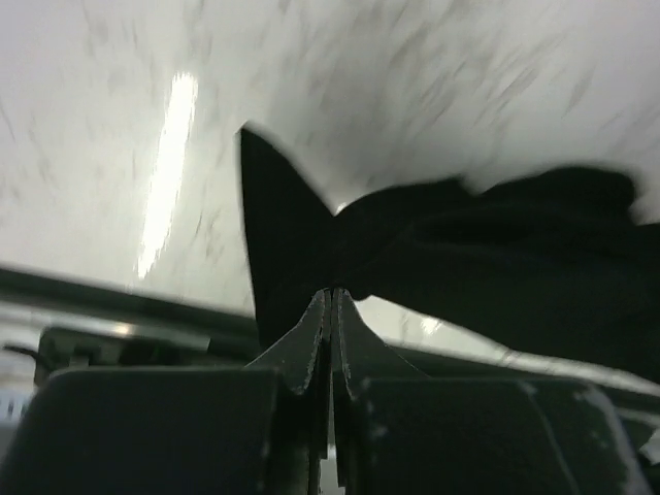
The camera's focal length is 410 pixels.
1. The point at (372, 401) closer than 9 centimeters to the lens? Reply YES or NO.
YES
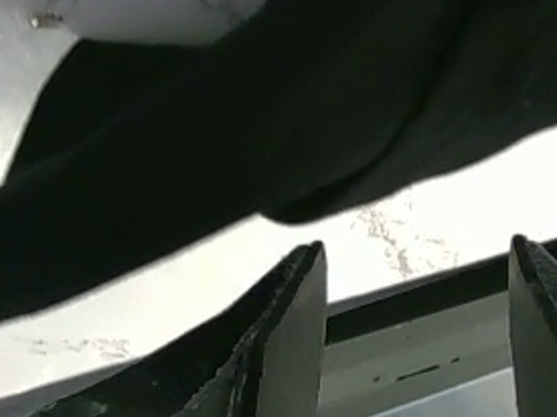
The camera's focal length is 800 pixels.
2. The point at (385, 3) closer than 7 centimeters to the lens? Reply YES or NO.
NO
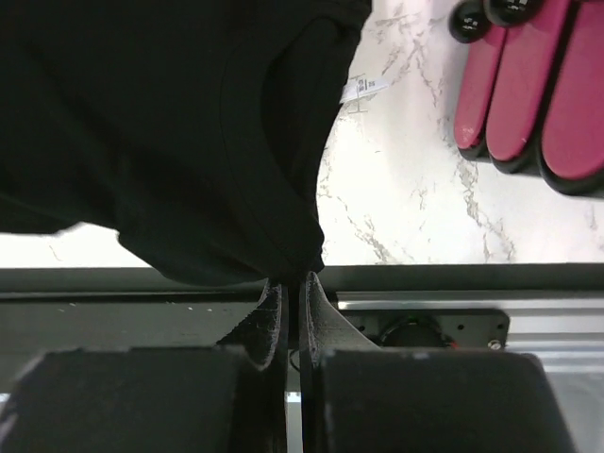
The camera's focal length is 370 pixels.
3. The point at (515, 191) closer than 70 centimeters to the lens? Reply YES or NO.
YES
